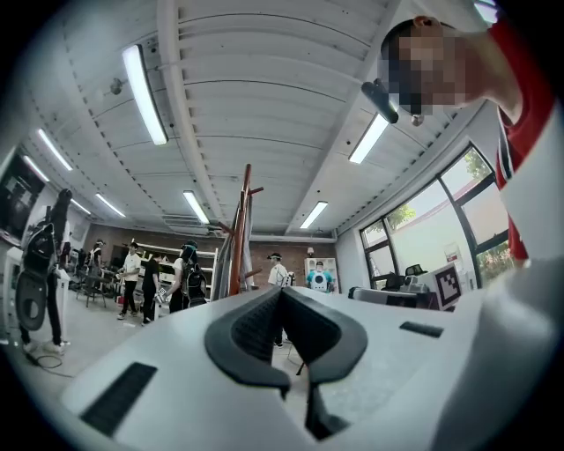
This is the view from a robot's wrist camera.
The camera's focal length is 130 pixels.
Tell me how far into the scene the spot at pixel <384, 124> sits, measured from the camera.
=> about 1.06 m
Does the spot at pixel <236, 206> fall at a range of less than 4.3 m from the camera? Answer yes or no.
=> yes
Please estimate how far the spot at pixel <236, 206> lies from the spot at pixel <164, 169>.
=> about 1.83 m
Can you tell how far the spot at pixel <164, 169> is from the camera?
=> about 1.94 m
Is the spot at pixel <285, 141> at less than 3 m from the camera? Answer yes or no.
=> yes
